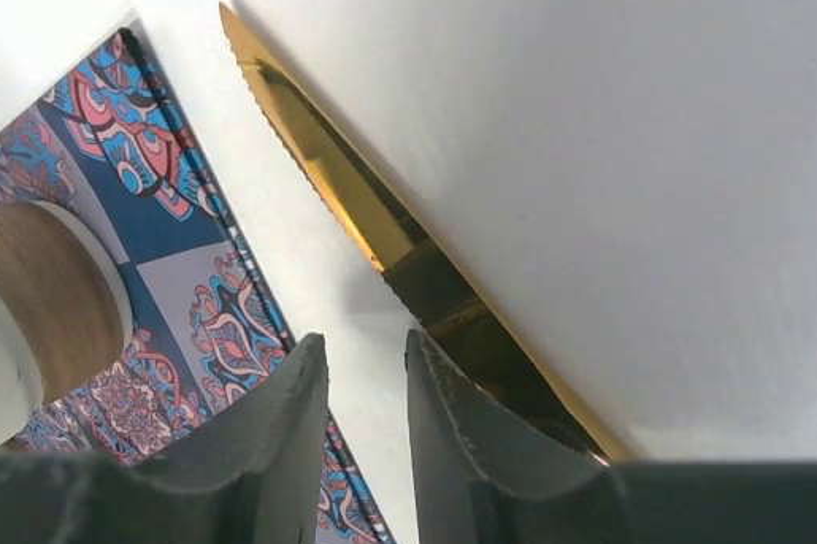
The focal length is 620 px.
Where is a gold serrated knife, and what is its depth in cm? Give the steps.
Pixel: (432, 289)
Opposite edges: (241, 70), (581, 451)
Size in the image = sqrt((581 - 241)**2 + (451 - 70)**2) = 511 px
Actual size ~ 11.5 cm
Depth = focal length * actual size / size in the image = 620 * 11.5 / 511 = 14.0 cm
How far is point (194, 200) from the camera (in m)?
0.171
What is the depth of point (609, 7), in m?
0.097
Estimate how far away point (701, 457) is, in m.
0.122
